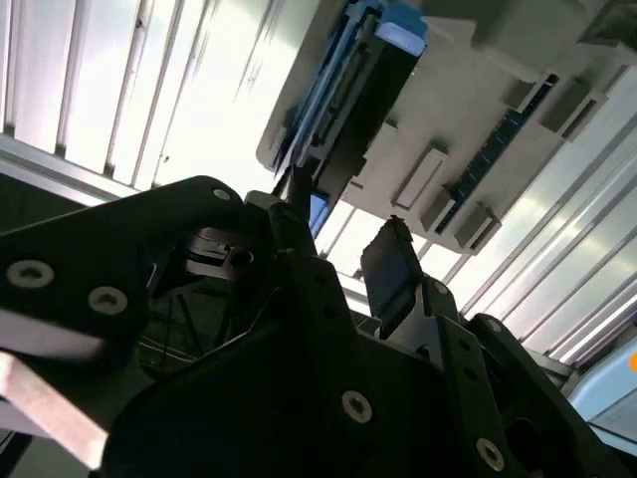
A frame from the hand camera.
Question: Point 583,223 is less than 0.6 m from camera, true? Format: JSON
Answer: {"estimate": true}

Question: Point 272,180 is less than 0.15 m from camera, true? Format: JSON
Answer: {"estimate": false}

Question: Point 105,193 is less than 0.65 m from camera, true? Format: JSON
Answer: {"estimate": true}

